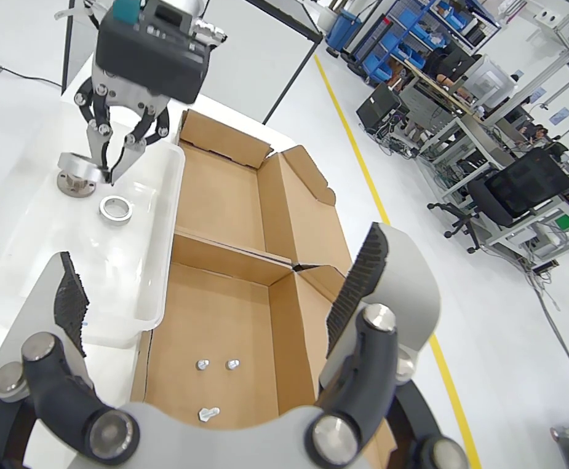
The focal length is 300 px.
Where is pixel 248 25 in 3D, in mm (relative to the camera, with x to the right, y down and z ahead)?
(-115, -653, 901)

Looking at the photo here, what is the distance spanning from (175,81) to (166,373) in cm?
32.5

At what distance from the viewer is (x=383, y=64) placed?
17.628 feet

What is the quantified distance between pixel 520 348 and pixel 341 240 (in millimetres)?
2852

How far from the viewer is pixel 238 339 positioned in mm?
431

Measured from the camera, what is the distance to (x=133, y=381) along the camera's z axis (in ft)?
0.982

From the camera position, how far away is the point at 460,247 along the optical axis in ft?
10.801

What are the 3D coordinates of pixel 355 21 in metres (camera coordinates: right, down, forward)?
(1.186, -3.623, 5.187)

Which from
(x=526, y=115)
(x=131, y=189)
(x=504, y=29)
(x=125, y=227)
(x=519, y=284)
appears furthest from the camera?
(x=504, y=29)

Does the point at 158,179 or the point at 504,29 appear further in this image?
the point at 504,29

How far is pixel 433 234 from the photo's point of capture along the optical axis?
309.4cm

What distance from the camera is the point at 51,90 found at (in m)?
1.303

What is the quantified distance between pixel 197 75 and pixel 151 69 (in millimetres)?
30

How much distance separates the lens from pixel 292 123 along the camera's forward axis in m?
2.934

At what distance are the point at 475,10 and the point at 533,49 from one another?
4.153 feet

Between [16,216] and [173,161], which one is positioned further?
[173,161]

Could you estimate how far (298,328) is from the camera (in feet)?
1.449

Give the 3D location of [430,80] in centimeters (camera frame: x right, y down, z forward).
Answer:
(177.5, -190.4, 391.7)

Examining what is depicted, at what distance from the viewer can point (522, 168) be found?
3.226m

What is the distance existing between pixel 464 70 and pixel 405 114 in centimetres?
102.2

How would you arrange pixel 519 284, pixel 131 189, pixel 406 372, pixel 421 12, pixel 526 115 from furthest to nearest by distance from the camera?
pixel 421 12 → pixel 526 115 → pixel 519 284 → pixel 131 189 → pixel 406 372

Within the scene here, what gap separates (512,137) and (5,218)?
17.019ft
